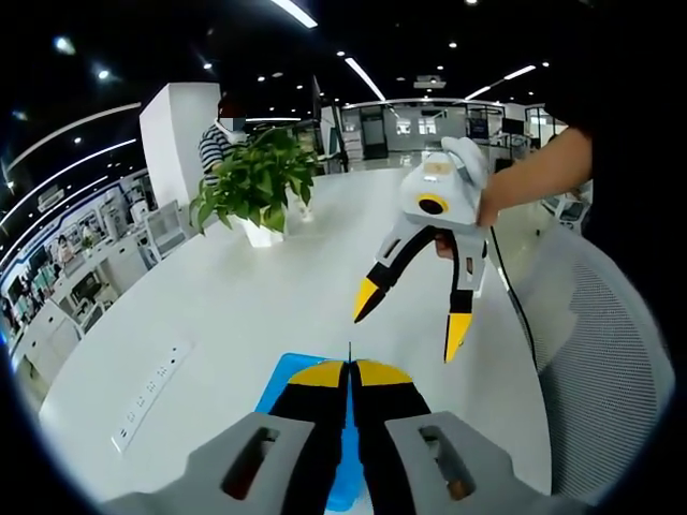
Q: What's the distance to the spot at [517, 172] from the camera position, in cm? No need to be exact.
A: 21 centimetres
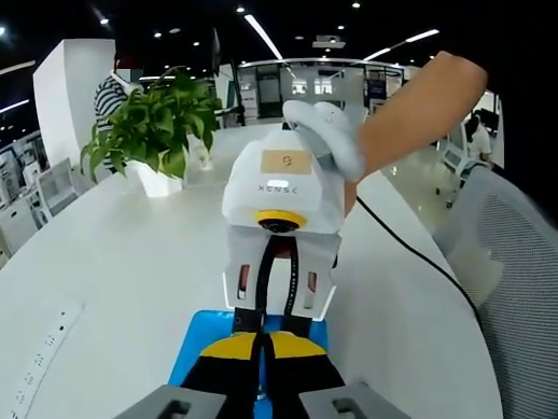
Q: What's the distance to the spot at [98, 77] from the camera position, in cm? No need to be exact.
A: 196 centimetres
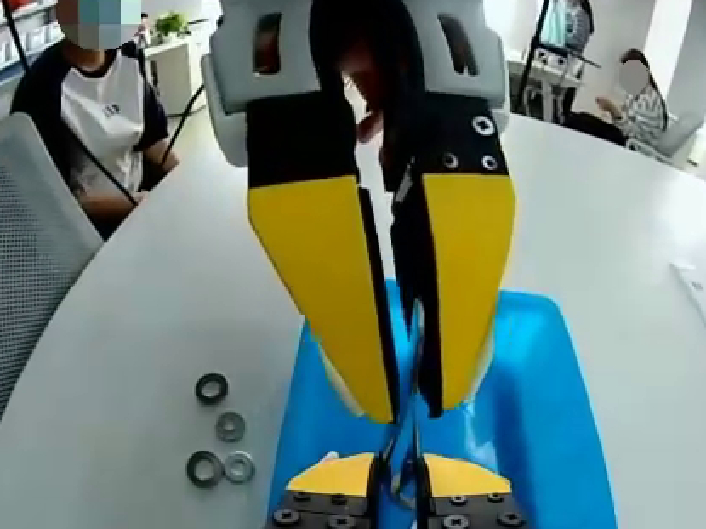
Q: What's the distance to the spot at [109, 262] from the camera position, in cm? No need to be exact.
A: 25 centimetres
